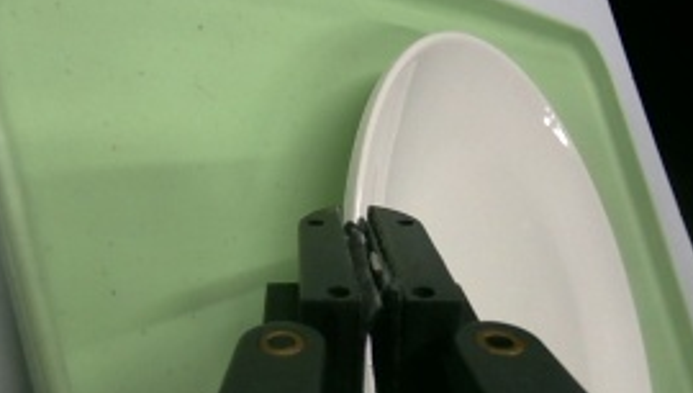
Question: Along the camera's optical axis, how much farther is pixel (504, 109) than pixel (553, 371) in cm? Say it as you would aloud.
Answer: eighteen centimetres

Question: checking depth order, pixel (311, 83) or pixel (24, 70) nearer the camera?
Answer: pixel (24, 70)

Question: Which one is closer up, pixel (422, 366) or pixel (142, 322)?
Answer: pixel (422, 366)

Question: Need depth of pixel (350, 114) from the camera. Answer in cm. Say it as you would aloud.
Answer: nineteen centimetres

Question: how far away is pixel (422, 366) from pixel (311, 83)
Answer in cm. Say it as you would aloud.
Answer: twelve centimetres

